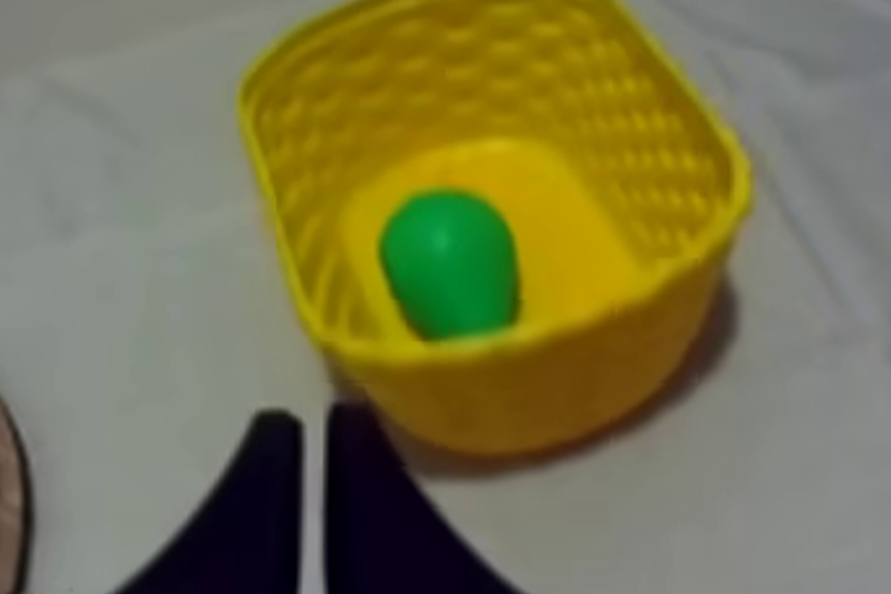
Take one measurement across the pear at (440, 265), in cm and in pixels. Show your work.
True size ~ 5.6 cm
Edge pixels: (383, 272), (515, 256)
Size in pixels = sqrt((515 - 383)**2 + (272 - 256)**2) = 133 px
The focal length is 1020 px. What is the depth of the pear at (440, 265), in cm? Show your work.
Depth = focal length * true size / size in pixels = 1020 * 5.6 / 133 = 42.9 cm
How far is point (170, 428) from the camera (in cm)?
44.9
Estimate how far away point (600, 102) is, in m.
0.48
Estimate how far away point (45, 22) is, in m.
0.66
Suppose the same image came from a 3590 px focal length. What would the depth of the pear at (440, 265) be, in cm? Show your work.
Depth = focal length * true size / size in pixels = 3590 * 5.6 / 133 = 151.2 cm
